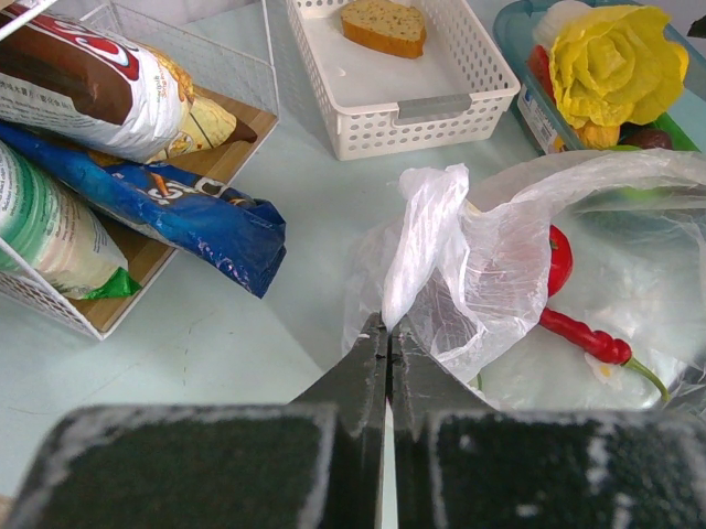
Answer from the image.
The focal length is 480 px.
The distance between the lens and pixel (639, 381) is 41.5 centimetres.
Measured from the camera, pixel (227, 316) is 43.5 centimetres away.
Of pixel (585, 299) and pixel (23, 40), the one in front from the camera's view is pixel (23, 40).
The distance from the camera to pixel (312, 230) is 48.6 centimetres.
